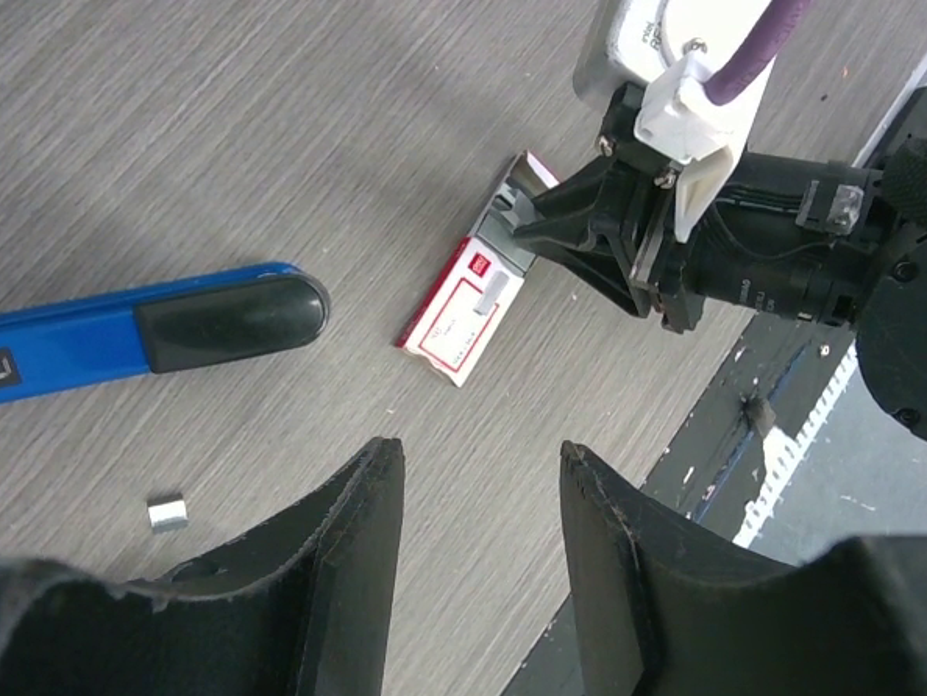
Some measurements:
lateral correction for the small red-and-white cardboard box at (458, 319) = left
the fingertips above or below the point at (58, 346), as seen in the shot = below
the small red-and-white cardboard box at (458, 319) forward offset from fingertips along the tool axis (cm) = 14.1
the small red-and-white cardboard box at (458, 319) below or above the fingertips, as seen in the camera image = above
